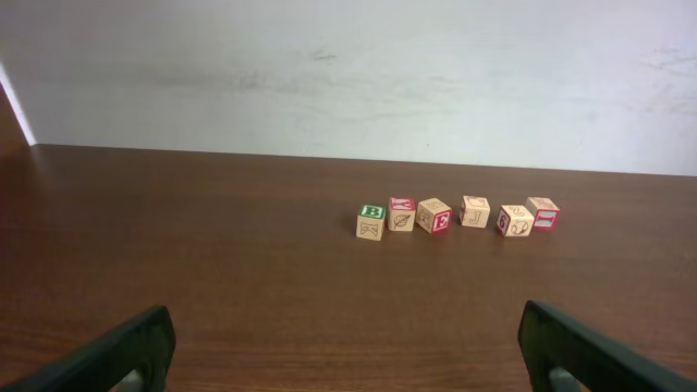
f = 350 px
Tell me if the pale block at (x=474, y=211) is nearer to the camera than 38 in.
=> Yes.
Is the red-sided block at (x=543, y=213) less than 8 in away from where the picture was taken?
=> No.
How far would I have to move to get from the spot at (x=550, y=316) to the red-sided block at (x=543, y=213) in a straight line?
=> I'd say 16.5 in.
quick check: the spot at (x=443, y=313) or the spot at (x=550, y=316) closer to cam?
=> The spot at (x=550, y=316).
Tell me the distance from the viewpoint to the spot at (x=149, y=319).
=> Somewhere near 3.3 in.
